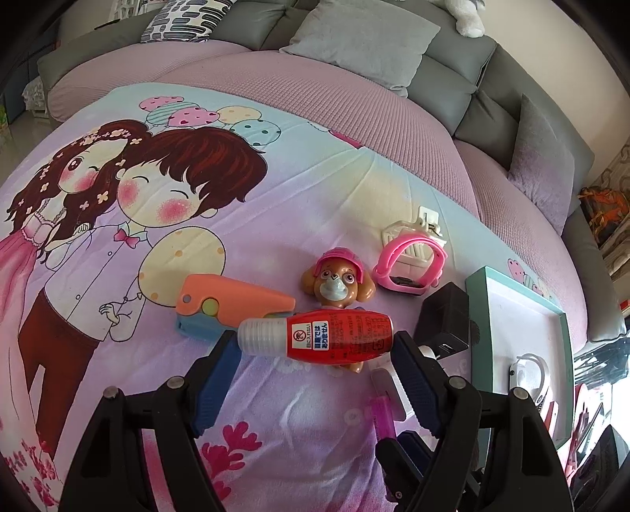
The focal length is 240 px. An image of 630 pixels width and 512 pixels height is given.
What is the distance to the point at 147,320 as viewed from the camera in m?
0.13

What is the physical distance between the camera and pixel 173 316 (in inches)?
5.27

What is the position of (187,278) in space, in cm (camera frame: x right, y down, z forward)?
(-7.5, 0.4, 13.0)

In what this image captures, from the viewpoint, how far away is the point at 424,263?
21.2cm

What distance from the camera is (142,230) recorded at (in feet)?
0.49

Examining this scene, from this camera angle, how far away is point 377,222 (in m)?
0.22

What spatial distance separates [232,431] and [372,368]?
10.3 centimetres

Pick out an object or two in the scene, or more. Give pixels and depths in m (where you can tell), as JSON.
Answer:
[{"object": "toy dog", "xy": [338, 279], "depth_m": 0.146}, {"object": "clear cap", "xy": [263, 336]}]

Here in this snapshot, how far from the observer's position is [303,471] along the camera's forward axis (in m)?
0.11

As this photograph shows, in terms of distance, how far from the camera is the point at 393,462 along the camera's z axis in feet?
0.32

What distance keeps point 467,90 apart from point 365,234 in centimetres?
88.2

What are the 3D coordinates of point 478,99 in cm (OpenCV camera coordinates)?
(61.4, -64.0, 56.6)

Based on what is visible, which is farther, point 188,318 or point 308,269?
point 308,269

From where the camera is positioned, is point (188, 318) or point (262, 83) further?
point (262, 83)

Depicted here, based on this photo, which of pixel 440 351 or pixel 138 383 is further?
pixel 440 351

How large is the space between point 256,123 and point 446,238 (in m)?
0.26

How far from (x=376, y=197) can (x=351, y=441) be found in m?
0.22

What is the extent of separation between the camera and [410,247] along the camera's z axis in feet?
0.74
